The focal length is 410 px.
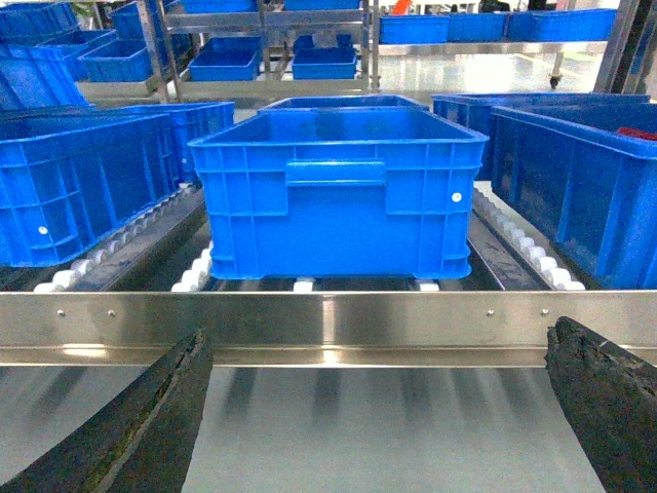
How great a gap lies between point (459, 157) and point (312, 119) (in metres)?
0.46

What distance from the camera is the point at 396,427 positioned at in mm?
700

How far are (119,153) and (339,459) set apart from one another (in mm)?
610

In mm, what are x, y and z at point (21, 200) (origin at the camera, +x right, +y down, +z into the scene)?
(-382, -70, 500)

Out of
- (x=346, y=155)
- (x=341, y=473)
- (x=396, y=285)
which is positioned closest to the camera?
(x=346, y=155)

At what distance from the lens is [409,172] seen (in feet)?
1.41

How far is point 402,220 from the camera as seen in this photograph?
18.00 inches

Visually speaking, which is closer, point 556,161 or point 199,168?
point 199,168

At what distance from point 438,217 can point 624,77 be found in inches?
35.77

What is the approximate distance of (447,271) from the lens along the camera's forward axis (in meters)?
0.48

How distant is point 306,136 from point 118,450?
31.98 inches

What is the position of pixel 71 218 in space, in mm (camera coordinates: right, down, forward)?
(-354, -53, 552)

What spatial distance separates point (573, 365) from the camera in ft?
0.30

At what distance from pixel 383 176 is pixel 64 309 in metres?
0.38

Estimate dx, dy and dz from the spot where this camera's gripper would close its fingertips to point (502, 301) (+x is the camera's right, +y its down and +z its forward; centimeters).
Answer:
(16.8, 2.3, 32.7)

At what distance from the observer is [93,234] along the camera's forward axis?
60.4 centimetres

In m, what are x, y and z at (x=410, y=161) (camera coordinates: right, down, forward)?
(0.080, -0.100, 0.426)

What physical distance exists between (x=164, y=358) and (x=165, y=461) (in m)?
0.02

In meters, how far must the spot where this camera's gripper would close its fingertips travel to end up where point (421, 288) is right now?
0.39

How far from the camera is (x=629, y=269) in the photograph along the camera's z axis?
17.50 inches

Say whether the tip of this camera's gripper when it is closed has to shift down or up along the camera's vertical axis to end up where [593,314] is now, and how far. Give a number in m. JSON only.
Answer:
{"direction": "down", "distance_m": 0.038}

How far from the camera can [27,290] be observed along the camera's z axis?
1.783ft

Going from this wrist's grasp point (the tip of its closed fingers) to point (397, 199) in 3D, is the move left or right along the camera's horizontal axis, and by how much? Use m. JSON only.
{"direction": "right", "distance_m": 0.061}

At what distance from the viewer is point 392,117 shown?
0.81 metres

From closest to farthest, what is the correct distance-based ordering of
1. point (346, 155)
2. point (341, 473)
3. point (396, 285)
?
point (346, 155), point (396, 285), point (341, 473)

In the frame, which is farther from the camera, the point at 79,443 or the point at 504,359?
the point at 504,359

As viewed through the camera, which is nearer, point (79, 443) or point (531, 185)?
point (79, 443)
